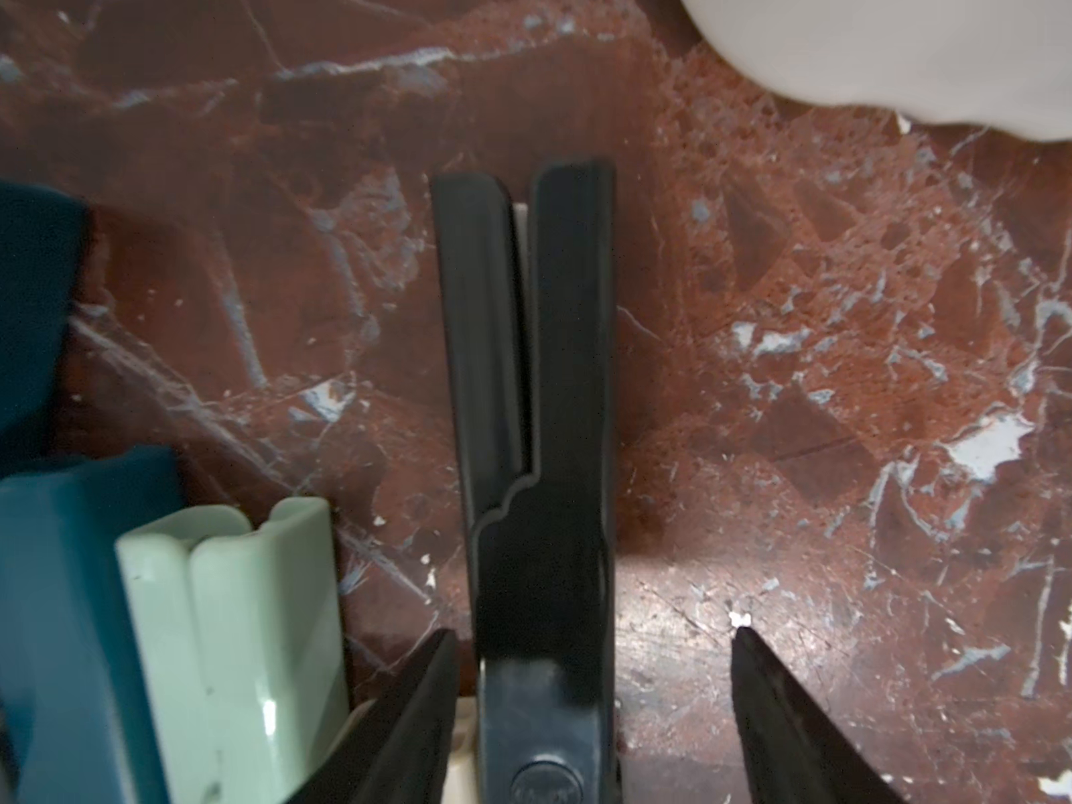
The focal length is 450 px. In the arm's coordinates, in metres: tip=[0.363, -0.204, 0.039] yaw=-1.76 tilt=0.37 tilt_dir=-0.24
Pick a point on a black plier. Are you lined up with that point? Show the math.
Black plier: at (536, 417)
Where the gripper would land: (592, 650)
Offset right in the image ~ -0.011 m
Offset up in the image ~ 0.047 m
Image right, in the arm's axes = (cos(yaw), sin(yaw)) = (cos(-1.76), sin(-1.76)) = (-0.188, -0.982)
Image up, in the arm's axes = (-sin(yaw), cos(yaw)) = (0.982, -0.188)
Move = offset right * image right + offset up * image up = -0.011 * (-0.188, -0.982) + 0.047 * (0.982, -0.188) = (0.048, 0.002) m
Goal = tip + move = (0.363, -0.204) + (0.048, 0.002) = (0.411, -0.202) m
Distance to move = sqrt(0.048**2 + 0.002**2) = 0.048 m
Lined up (within 0.02 m)? 0.048 >= 0.02, so no
